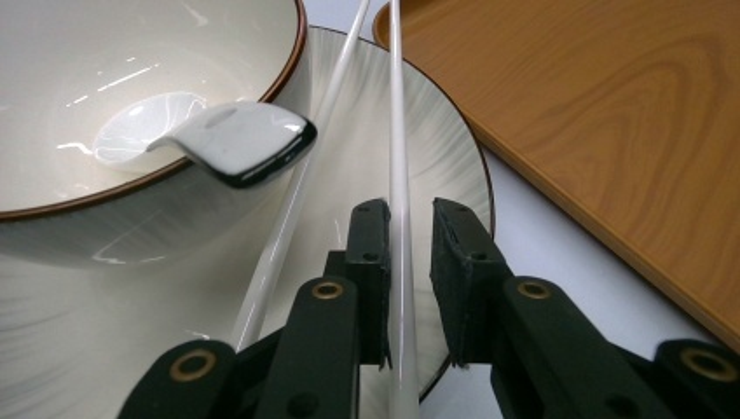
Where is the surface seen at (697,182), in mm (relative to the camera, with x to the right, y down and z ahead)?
(137, -11, 156)

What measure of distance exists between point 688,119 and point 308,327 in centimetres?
20.3

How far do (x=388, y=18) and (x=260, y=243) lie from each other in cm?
14.1

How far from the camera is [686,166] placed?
160mm

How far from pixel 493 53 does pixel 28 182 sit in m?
0.204

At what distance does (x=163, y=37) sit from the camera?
5.56 inches

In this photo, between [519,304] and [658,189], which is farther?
[658,189]

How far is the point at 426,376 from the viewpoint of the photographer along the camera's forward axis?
0.267 feet

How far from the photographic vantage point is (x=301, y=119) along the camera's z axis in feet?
0.202

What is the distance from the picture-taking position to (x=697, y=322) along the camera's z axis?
0.428ft

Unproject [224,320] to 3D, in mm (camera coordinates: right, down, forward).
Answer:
(-47, 36, 122)

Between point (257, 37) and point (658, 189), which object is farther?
point (658, 189)

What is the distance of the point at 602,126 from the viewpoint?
172 millimetres

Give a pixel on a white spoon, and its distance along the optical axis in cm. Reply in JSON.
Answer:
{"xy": [227, 144], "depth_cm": 6.2}

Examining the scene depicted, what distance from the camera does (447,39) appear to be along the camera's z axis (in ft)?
0.669

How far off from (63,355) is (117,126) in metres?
0.079

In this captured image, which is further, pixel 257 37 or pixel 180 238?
pixel 257 37

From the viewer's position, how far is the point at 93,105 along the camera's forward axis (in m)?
0.135
